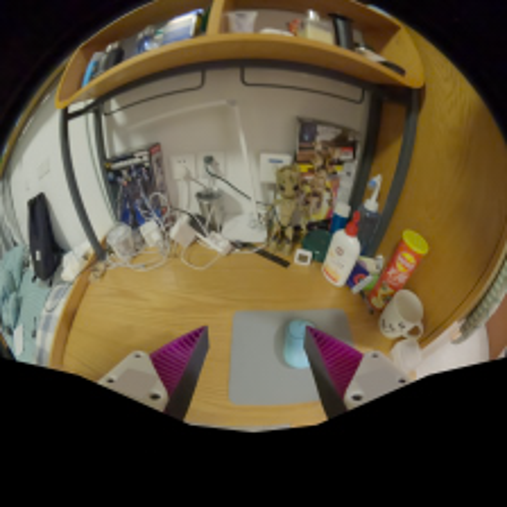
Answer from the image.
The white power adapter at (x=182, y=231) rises 9 centimeters from the table.
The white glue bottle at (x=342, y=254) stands 17 centimeters high.
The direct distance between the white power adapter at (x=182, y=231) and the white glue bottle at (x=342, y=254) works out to 44 centimeters.
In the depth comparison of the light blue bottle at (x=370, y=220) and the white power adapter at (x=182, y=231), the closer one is the light blue bottle.
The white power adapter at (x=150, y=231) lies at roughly 56 centimeters from the camera.
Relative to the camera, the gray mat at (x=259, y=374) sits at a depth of 32 centimeters.
